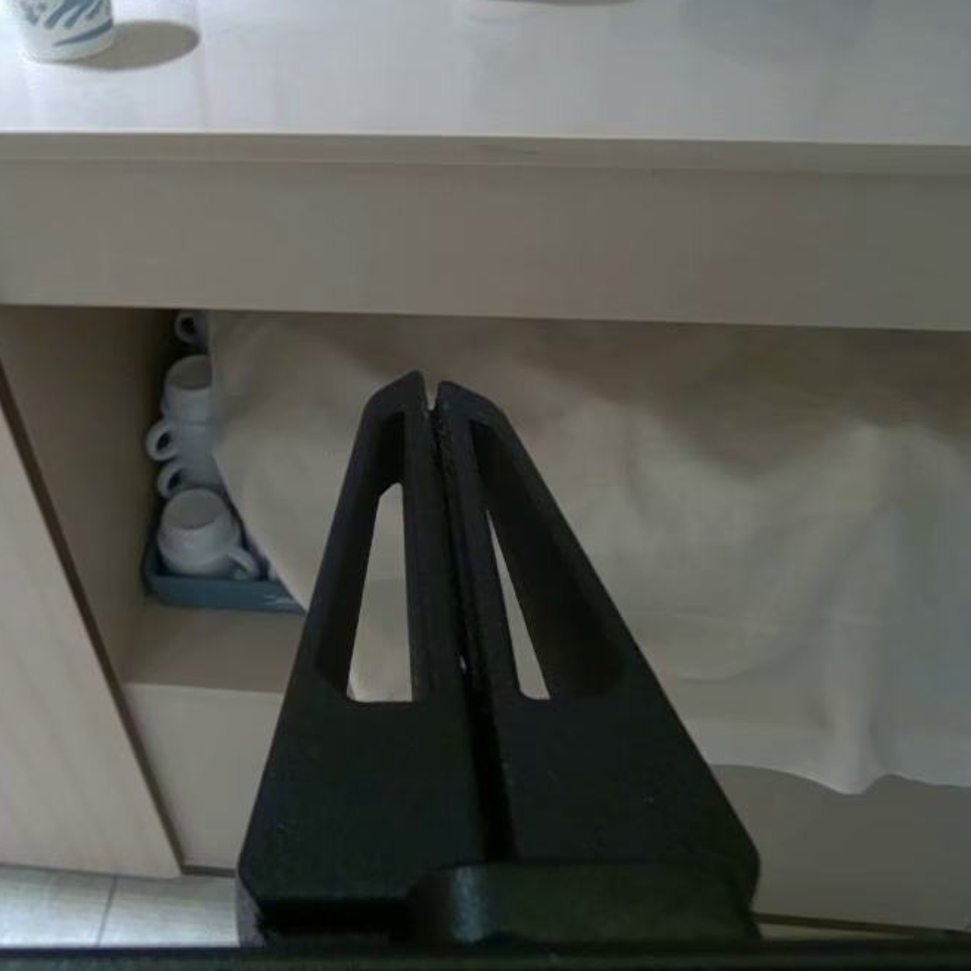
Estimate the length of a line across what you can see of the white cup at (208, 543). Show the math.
Physical span ≈ 7.3 cm
Endpoints: (207, 575), (212, 491)
Span in the image = √((212 − 207)² + (575 − 491)²) = 84 px
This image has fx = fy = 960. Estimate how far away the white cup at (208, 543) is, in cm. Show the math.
Distance from the camera = focal length × physical span / span in the image = 960 × 7.3 / 84 = 83.4 cm
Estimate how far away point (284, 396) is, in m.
0.79
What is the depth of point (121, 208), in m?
0.49
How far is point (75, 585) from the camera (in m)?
0.71
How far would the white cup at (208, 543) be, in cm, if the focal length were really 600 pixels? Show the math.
Distance from the camera = focal length × physical span / span in the image = 600 × 7.3 / 84 = 52.1 cm
